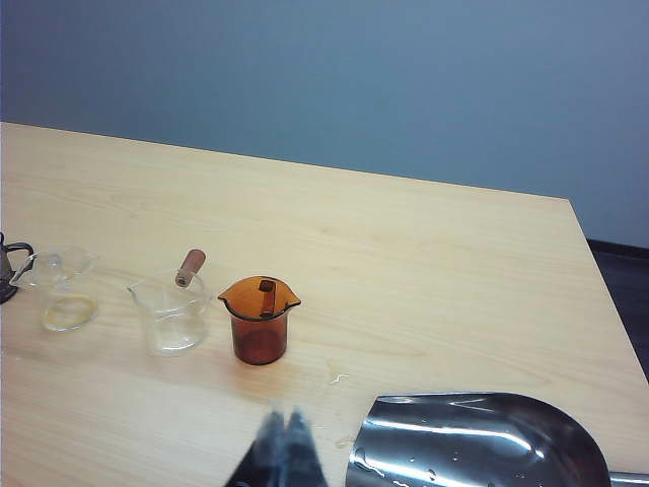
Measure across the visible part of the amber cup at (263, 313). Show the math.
Actual span ≈ 7.8 cm
Edges: (252, 277), (277, 359)
Span in the image = √((277 − 252)² + (359 − 277)²) = 86 px
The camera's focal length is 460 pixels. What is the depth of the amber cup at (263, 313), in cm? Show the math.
Distance = focal length × actual span ÷ span in the image = 460 × 7.8 ÷ 86 = 41.7 cm
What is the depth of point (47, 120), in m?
2.112
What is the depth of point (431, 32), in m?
1.605
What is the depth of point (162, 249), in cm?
56.0
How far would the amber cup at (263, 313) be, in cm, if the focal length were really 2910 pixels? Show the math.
Distance = focal length × actual span ÷ span in the image = 2910 × 7.8 ÷ 86 = 263.9 cm
